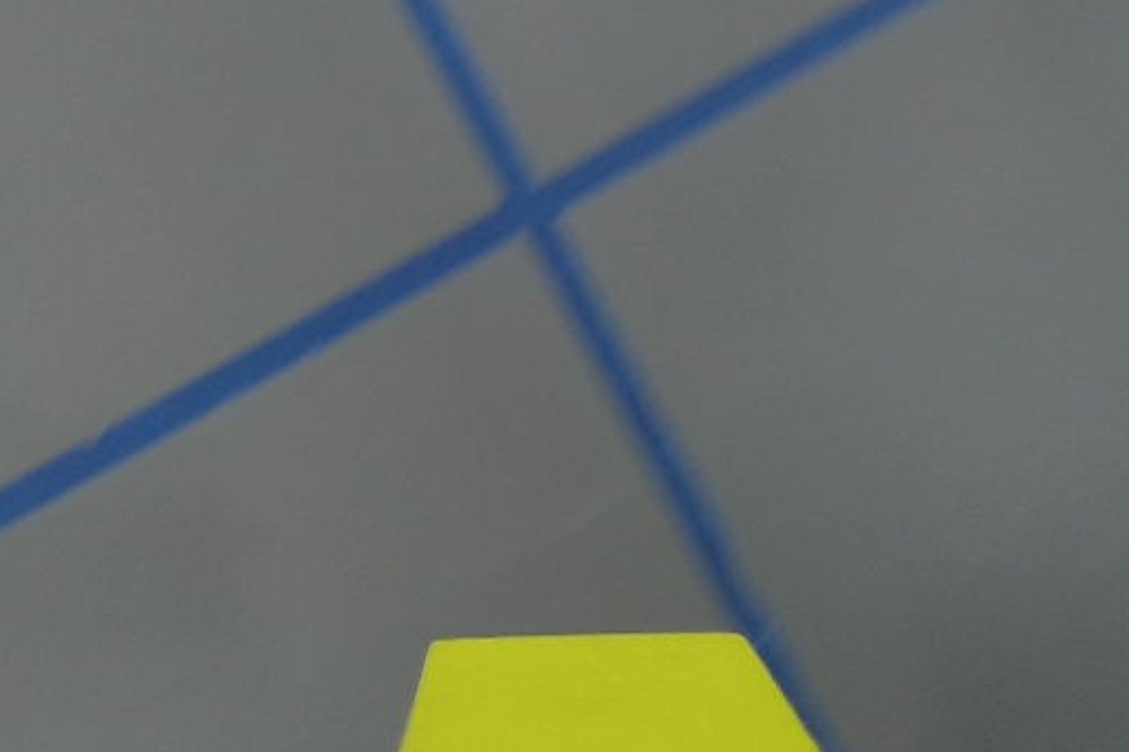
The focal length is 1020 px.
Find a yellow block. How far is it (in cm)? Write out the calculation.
Location: (592, 720)
Opposite edges: (411, 720), (797, 720)
Span in pixels = 797 - 411 = 386 px
Actual span ≈ 4.8 cm
Distance = focal length * actual span / span in pixels = 1020 * 4.8 / 386 = 12.7 cm
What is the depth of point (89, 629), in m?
0.282
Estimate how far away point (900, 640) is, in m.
0.299
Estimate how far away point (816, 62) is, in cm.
31.1
